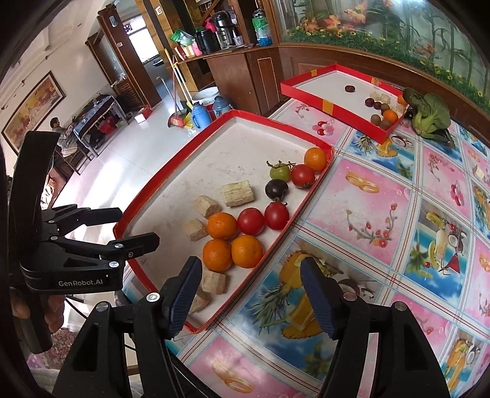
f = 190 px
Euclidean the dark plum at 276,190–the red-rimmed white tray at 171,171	17.2 cm.
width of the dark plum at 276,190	2.6 cm.
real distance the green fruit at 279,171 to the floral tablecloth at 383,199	15.1 cm.
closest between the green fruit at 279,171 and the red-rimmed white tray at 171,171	The green fruit.
